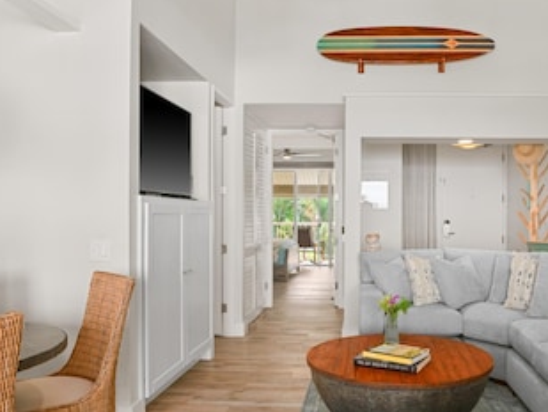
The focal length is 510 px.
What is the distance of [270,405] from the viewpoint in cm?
345

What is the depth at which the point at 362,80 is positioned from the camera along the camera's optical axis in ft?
17.3

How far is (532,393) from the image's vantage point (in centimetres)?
289

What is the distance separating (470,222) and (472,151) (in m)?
1.08

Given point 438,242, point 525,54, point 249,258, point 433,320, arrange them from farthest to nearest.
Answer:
point 438,242 → point 249,258 → point 525,54 → point 433,320

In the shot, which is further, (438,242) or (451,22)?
(438,242)

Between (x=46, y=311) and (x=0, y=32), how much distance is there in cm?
171

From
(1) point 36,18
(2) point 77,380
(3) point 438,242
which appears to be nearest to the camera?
(2) point 77,380

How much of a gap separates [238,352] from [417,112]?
2.95 meters

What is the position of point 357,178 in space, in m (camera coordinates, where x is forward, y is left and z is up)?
(5.14, -0.88, 0.28)

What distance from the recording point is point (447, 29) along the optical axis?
190 inches

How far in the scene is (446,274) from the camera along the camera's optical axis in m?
4.32

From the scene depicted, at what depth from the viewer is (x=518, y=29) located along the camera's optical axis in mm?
4931

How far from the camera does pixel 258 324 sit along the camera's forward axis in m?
6.04

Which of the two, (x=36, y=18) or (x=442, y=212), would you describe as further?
(x=442, y=212)

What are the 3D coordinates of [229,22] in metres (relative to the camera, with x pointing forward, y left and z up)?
(5.33, 0.40, 1.84)

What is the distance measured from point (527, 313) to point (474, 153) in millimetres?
4044

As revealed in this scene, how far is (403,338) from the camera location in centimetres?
326

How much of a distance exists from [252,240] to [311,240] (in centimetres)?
680

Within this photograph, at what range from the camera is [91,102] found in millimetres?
3309

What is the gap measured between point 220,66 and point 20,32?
76.0 inches

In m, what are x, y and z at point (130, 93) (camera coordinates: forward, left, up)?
(3.27, 0.83, 0.67)

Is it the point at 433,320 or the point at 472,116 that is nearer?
the point at 433,320
